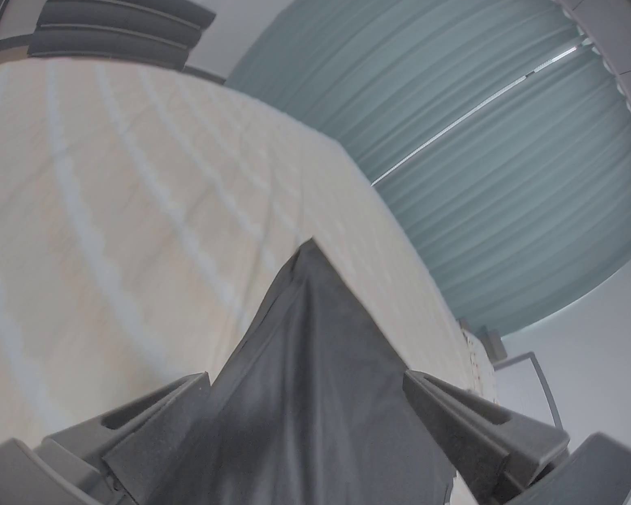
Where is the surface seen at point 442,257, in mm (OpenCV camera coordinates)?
(942, 21, 1425)

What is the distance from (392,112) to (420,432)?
1.638 metres

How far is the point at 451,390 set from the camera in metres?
0.061

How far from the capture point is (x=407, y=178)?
1368 millimetres

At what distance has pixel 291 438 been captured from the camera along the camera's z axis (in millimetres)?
126

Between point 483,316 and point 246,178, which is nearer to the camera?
point 246,178

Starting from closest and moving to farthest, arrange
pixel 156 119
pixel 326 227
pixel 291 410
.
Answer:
pixel 291 410 < pixel 156 119 < pixel 326 227

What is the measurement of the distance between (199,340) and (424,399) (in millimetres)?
141

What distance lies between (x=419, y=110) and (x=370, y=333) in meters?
1.521

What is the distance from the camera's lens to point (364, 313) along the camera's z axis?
30.4 centimetres

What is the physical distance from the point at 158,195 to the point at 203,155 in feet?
0.339

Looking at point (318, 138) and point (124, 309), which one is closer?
point (124, 309)

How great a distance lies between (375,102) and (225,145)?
1433 millimetres

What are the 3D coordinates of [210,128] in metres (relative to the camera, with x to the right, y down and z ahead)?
(-0.159, -0.197, 0.280)

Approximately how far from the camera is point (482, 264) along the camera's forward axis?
132.0cm

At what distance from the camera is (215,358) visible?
0.129 metres

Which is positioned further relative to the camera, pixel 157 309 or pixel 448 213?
pixel 448 213

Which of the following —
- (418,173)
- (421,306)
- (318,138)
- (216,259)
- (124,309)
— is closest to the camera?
(124,309)

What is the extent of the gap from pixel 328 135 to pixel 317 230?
4.607 ft

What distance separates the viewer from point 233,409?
0.112 m

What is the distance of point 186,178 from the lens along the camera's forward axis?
0.640 ft

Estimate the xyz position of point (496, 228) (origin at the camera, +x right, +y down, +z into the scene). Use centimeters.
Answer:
(126.9, -19.5, 121.0)

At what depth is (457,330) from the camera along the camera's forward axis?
1.022 metres
